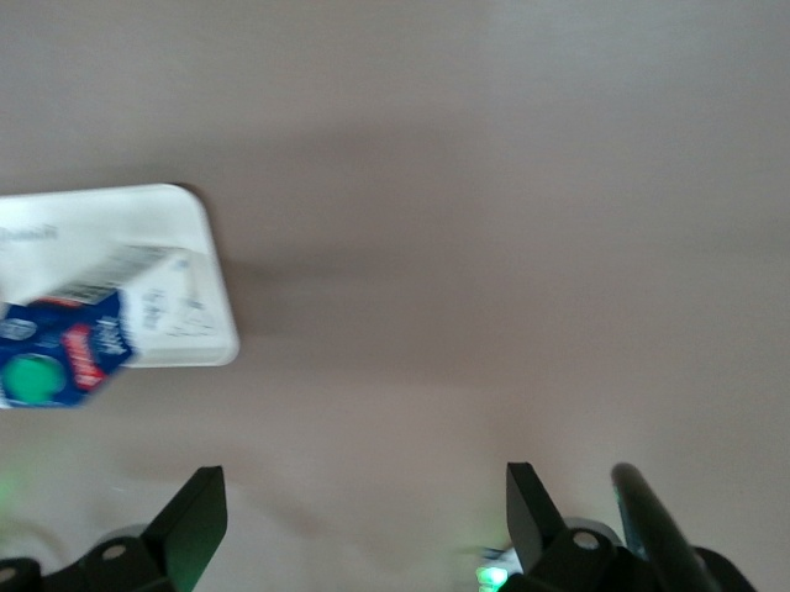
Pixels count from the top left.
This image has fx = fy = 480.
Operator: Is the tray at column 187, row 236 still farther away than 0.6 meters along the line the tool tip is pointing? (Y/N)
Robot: N
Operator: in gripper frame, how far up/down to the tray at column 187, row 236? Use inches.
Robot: up: 3.4 inches
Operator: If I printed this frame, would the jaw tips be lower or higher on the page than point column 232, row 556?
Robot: higher
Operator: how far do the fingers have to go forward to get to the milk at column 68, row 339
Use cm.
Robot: about 21.6 centimeters
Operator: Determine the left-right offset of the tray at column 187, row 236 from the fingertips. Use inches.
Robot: left: 8.5 inches
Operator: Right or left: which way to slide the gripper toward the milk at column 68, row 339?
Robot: left
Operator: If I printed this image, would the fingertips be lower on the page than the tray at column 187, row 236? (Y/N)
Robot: Y
